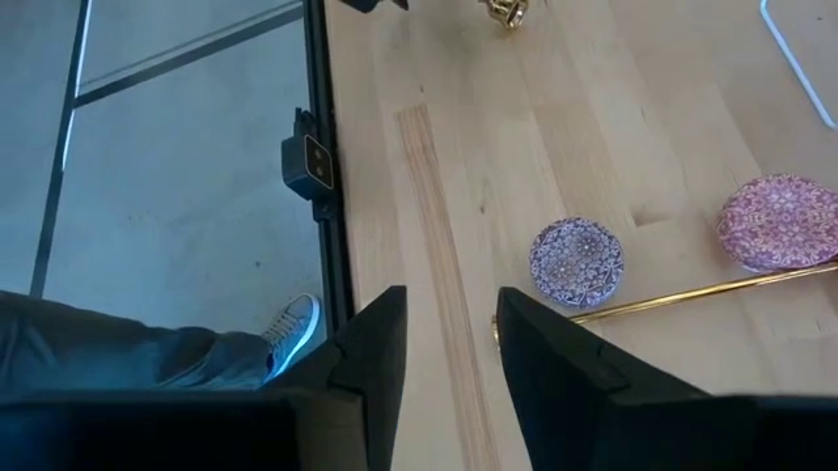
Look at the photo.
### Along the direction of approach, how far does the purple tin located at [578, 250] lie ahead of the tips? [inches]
7.0 inches

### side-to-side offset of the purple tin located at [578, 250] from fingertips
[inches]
Right 4.0 inches

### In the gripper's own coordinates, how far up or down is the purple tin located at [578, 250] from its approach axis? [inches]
Down 2.3 inches

